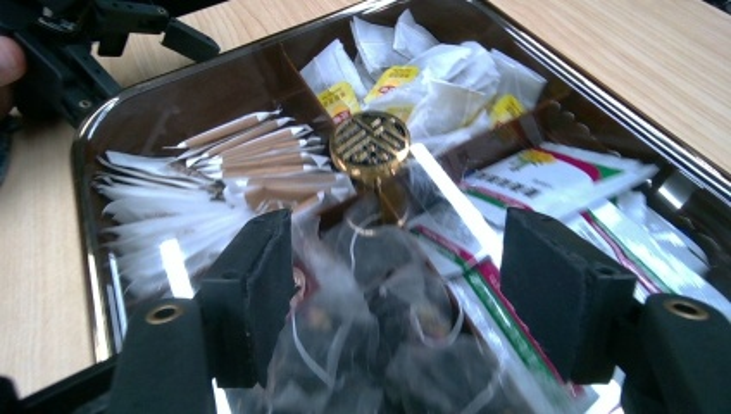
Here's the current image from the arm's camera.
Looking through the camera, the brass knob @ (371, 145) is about 0.15 meters away.
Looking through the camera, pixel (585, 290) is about 0.07 meters away.
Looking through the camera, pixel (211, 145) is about 0.22 meters away.
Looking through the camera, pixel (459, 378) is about 0.13 meters away.
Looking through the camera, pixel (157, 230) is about 0.17 meters away.
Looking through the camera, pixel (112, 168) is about 0.20 meters away.
